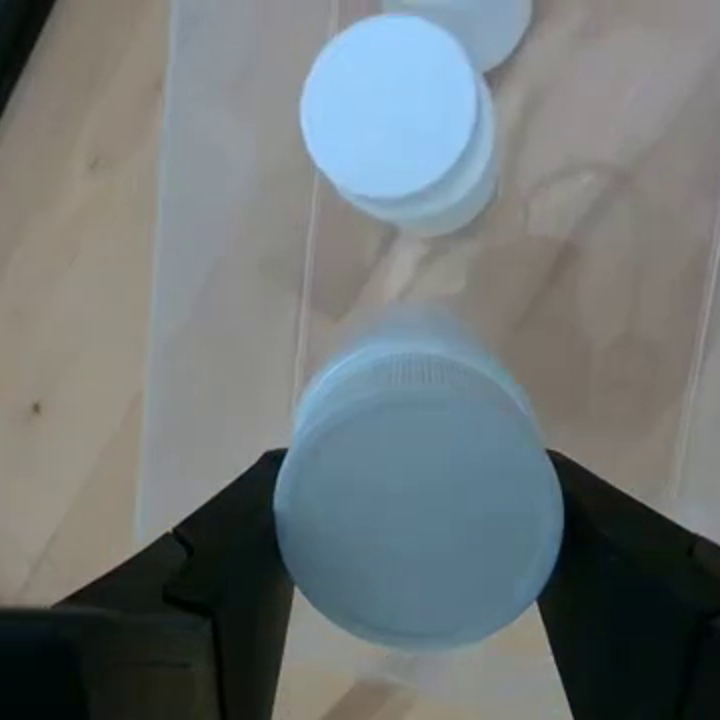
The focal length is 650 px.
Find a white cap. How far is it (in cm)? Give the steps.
Position in the image: (391, 87)
Edges: (312, 158), (467, 55)
Size in the image = sqrt((467 - 312)^2 + (158 - 55)^2) = 186 px
True size ≈ 3.7 cm
Depth = focal length * true size / size in the image = 650 * 3.7 / 186 = 12.9 cm
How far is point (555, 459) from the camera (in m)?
0.100
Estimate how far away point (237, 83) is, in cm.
21.2
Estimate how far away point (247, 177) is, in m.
0.215
